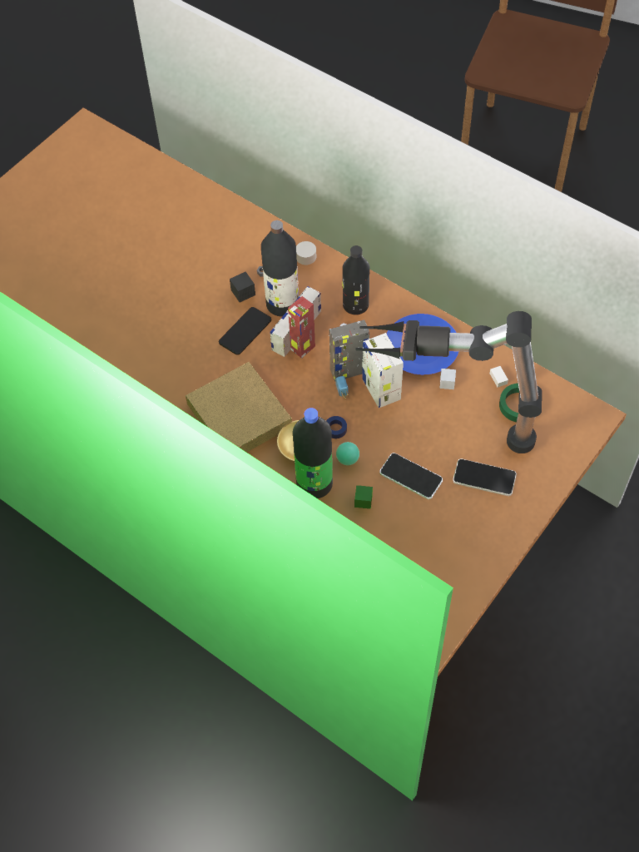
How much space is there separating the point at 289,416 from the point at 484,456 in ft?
1.599

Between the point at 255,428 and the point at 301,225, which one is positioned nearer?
the point at 255,428

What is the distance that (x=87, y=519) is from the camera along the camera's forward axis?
3431 millimetres

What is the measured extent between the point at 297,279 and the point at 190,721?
1.358 metres

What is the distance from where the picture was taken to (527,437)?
9.515ft

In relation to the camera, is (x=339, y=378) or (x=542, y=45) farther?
(x=542, y=45)

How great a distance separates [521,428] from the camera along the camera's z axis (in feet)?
9.419

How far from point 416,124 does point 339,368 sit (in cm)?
69.5

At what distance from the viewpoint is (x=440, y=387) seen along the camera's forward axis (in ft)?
9.974

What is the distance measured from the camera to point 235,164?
12.608 ft

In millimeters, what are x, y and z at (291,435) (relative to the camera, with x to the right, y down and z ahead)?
(-69, 24, 2973)

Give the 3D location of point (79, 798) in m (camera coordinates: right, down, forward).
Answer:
(-0.683, 1.059, 3.429)

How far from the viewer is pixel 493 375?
3.040 m

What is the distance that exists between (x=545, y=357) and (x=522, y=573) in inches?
27.63

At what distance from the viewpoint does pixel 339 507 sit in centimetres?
287.0

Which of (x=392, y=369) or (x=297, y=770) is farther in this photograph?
(x=297, y=770)

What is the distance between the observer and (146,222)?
3.356 meters

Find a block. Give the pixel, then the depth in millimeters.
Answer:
[498,376], 3037 millimeters
